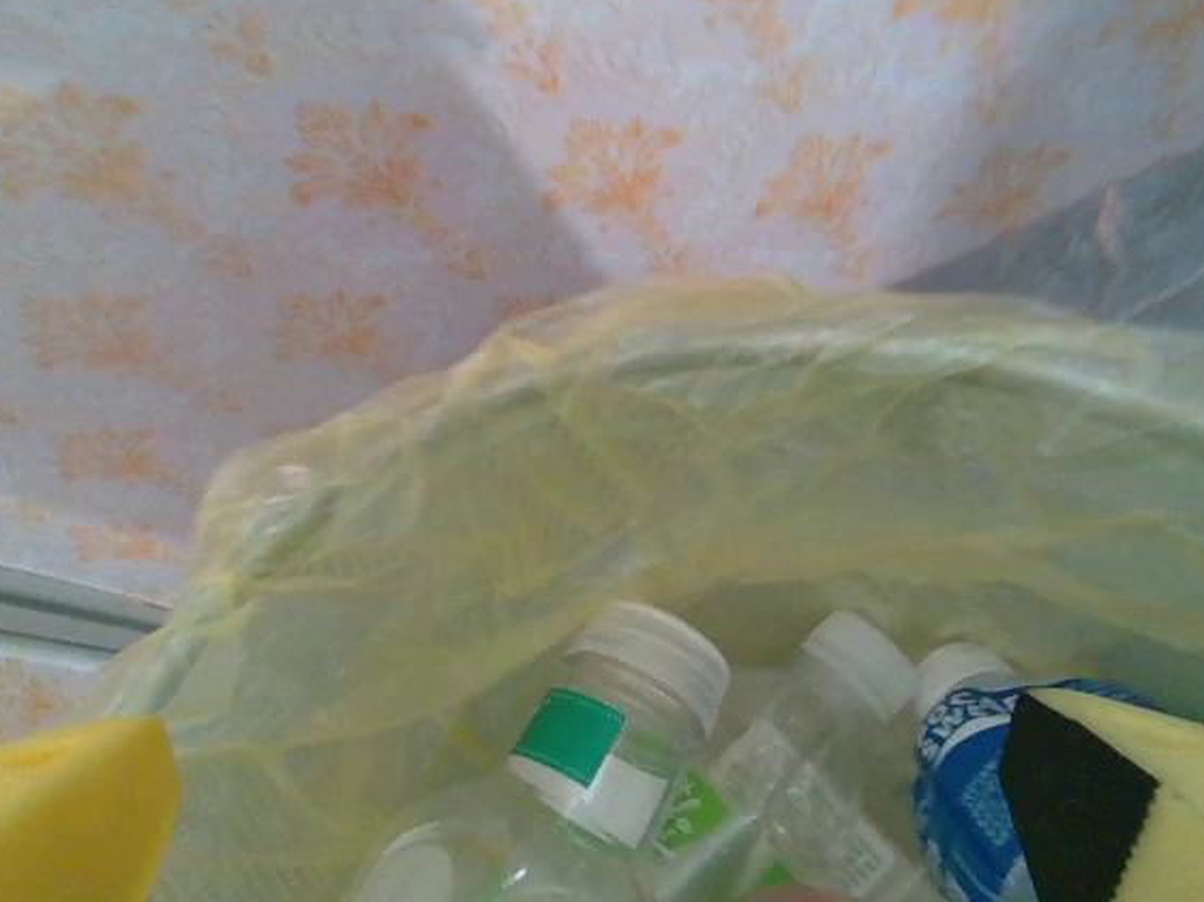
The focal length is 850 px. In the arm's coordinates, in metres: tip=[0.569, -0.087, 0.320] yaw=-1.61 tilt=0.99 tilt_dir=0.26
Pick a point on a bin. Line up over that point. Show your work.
Bin: pixel (1029, 480)
Going straight down, the gripper lands at: (866, 806)
Offset right in the image ≈ 0.053 m
Offset up in the image ≈ 0.033 m
Image right, in the arm's axes = (cos(yaw), sin(yaw)) = (cos(-1.61), sin(-1.61)) = (-0.039, -0.999)
Image up, in the arm's axes = (-sin(yaw), cos(yaw)) = (0.999, -0.039)
Move = offset right * image right + offset up * image up = 0.053 * (-0.039, -0.999) + 0.033 * (0.999, -0.039) = (0.031, -0.054) m
New position = tip + move = (0.569, -0.087) + (0.031, -0.054) = (0.600, -0.141) m
Distance to move = sqrt(0.031^2 + (-0.054)^2) = 0.062 m
Lined up before moving (within 0.02 m)? 0.062 >= 0.02, so no
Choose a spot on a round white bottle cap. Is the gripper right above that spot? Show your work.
Round white bottle cap: pixel (635, 635)
Going straight down, the gripper lands at: (866, 806)
Offset right in the image ≈ -0.035 m
Offset up in the image ≈ 0.037 m
Image right, in the arm's axes = (cos(yaw), sin(yaw)) = (cos(-1.61), sin(-1.61)) = (-0.039, -0.999)
Image up, in the arm's axes = (-sin(yaw), cos(yaw)) = (0.999, -0.039)
Move = offset right * image right + offset up * image up = -0.035 * (-0.039, -0.999) + 0.037 * (0.999, -0.039) = (0.038, 0.034) m
New position = tip + move = (0.569, -0.087) + (0.038, 0.034) = (0.607, -0.053) m
Distance to move = sqrt(0.038^2 + 0.034^2) = 0.051 m
Lined up (within 0.02 m)? 0.051 >= 0.02, so no
